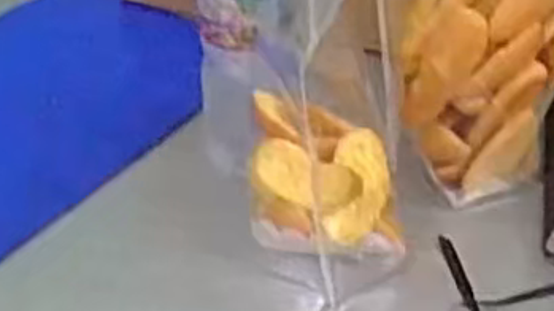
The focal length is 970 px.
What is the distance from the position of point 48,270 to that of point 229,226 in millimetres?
126

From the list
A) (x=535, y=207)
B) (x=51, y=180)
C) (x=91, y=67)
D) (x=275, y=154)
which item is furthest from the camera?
(x=91, y=67)

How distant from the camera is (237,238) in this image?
675 mm

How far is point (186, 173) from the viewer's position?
0.72 m

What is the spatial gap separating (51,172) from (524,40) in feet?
1.25

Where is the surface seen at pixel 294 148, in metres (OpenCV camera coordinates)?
(0.011, -0.005, 0.622)

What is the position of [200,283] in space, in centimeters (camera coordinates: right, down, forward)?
(-5.1, 8.6, 65.4)

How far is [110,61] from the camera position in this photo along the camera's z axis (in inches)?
34.54

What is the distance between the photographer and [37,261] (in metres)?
0.67

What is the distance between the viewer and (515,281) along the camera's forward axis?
641 mm

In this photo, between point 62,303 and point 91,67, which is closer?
point 62,303

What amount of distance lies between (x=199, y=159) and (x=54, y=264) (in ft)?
0.42

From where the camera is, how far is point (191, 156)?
0.72 m

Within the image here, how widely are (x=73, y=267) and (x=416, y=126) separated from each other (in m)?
0.26

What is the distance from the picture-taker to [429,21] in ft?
2.04

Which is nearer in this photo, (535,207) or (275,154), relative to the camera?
(275,154)

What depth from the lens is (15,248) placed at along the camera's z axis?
26.87 inches

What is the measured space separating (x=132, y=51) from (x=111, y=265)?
10.98 inches

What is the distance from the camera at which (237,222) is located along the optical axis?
2.243ft

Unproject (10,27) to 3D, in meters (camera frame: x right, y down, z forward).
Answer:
(-0.234, -0.112, 0.858)

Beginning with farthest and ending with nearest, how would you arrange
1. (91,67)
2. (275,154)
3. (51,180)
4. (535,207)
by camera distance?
(91,67), (51,180), (535,207), (275,154)

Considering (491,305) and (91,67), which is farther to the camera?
(91,67)

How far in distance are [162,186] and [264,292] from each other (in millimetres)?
123
